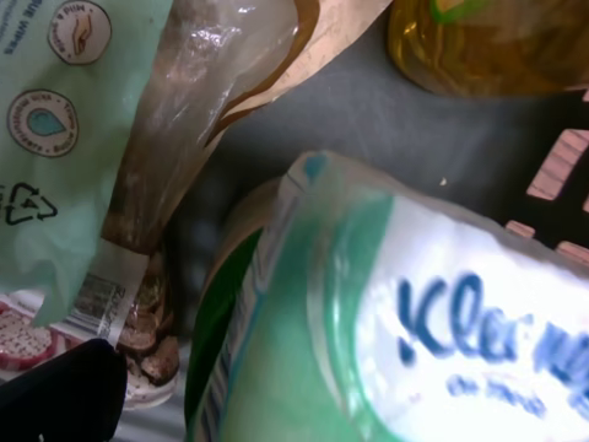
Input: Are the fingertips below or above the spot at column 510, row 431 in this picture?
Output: above
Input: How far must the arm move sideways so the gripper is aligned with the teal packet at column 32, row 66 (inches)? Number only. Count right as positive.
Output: -2.0
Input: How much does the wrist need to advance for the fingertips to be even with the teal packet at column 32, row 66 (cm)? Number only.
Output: 1.0
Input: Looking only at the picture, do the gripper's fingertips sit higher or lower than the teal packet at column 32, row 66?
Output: lower
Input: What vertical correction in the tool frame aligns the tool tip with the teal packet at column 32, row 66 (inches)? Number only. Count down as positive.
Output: -2.6
